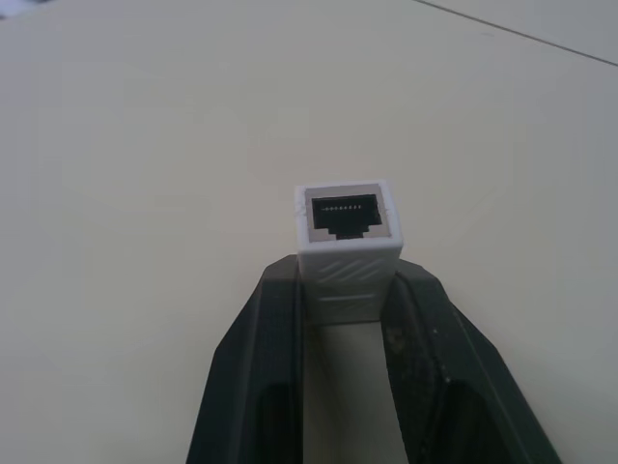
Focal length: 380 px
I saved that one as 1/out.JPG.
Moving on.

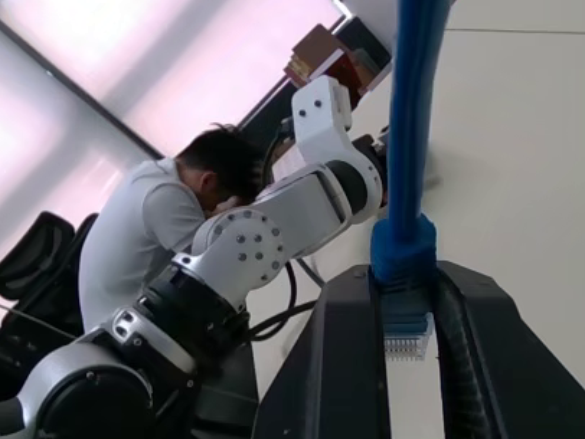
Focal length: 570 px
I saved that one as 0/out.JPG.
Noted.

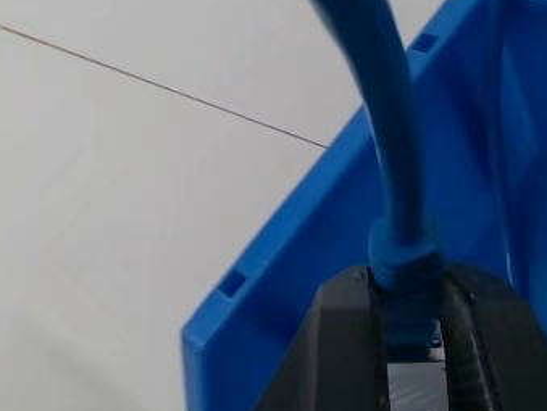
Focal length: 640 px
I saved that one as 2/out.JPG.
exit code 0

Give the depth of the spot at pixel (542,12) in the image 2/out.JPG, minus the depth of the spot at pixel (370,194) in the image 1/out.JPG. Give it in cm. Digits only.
9.4
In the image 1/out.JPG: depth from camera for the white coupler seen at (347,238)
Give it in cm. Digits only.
7.5
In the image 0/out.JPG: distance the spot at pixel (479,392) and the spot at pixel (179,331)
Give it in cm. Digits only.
28.9
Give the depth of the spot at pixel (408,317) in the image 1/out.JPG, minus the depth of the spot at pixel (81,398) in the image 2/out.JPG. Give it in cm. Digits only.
-23.5
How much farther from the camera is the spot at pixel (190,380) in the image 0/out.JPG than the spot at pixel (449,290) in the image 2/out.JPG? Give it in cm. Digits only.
25.6
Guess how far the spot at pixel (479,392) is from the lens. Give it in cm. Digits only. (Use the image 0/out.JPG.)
6.2
